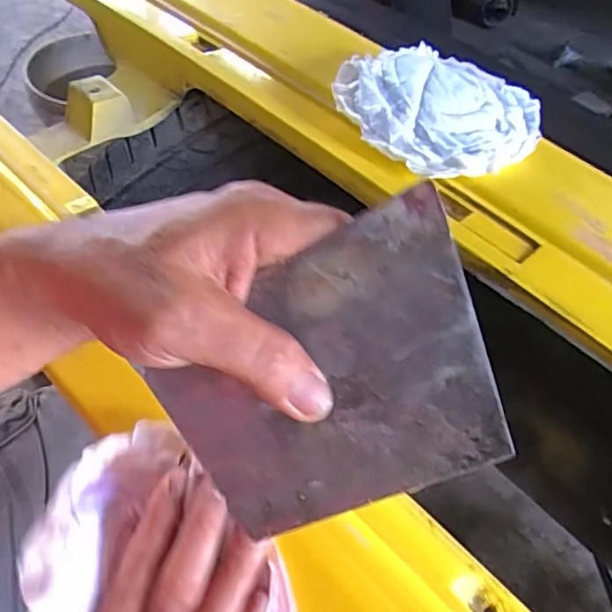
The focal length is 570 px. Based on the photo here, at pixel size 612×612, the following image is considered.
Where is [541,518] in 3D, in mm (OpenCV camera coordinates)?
(411, 371, 995)

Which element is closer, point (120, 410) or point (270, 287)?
point (270, 287)

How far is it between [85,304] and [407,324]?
12.3 centimetres

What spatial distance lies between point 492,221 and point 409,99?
5.30 inches

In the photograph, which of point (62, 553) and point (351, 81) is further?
point (351, 81)

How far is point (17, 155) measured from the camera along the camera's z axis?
471 mm

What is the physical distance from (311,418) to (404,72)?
1.417ft

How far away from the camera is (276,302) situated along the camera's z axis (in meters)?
0.219

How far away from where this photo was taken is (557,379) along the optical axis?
603 millimetres

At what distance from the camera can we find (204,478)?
30.1 cm

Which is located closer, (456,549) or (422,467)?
(422,467)

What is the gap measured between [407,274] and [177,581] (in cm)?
19.0

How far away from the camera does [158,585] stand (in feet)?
0.905

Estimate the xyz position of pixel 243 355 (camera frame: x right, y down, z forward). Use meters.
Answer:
(-0.022, 0.017, 0.196)

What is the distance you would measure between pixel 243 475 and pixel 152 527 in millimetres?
89

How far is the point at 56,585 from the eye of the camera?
27.8 cm

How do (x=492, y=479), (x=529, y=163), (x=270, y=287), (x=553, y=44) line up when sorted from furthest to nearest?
(x=553, y=44), (x=492, y=479), (x=529, y=163), (x=270, y=287)

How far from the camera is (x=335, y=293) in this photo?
20.9cm

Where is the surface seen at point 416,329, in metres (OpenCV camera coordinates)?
(0.039, 0.008, 0.201)

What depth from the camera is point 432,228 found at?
0.637 feet

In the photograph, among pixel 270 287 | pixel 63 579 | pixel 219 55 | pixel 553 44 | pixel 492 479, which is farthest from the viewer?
pixel 553 44

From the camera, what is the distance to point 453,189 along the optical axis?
494 millimetres
